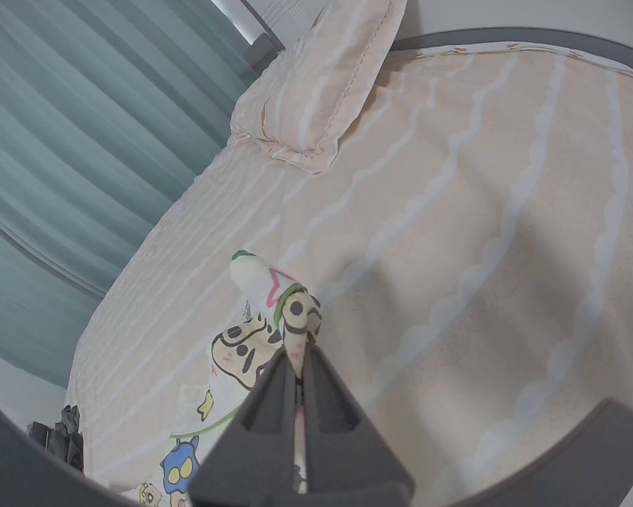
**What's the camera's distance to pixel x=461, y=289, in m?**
Depth: 0.139 m.

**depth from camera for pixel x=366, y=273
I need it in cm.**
18.4 cm from the camera.

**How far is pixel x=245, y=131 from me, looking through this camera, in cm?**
57.6 cm.

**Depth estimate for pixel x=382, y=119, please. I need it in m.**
It's 0.281 m away.

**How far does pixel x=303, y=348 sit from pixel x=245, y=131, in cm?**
Best guess: 66.2 cm.

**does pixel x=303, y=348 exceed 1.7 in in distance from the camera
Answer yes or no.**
Yes

